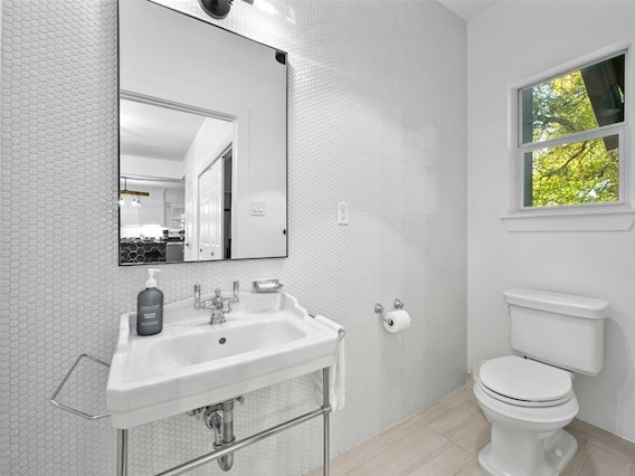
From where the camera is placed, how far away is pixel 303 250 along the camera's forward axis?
1473mm

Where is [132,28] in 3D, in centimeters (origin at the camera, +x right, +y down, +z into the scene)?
(-65, -74, 110)

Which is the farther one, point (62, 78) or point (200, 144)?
point (200, 144)

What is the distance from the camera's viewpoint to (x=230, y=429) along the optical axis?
105 cm

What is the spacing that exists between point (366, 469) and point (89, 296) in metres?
1.44

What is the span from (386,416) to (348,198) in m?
1.27

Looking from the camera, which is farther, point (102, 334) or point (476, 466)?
point (476, 466)

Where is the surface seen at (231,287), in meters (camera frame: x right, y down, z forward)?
(-0.36, 0.21, 1.30)

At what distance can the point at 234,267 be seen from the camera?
1311mm

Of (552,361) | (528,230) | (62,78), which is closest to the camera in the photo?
(62,78)

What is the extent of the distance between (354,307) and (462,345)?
109cm

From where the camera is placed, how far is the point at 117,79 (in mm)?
1085

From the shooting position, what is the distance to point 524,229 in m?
1.89

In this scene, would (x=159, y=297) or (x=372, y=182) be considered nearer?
(x=159, y=297)

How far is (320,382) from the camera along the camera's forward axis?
124 cm

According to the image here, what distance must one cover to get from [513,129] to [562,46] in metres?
0.49

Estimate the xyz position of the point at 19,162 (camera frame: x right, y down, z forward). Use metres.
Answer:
(-0.88, -0.22, 0.95)

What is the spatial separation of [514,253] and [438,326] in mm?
694

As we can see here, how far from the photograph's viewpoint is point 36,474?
0.99 metres

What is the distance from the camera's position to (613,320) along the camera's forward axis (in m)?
1.55

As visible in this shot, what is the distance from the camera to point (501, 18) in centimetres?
201

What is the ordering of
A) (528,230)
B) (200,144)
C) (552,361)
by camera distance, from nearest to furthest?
(200,144)
(552,361)
(528,230)

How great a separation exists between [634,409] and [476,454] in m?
0.83
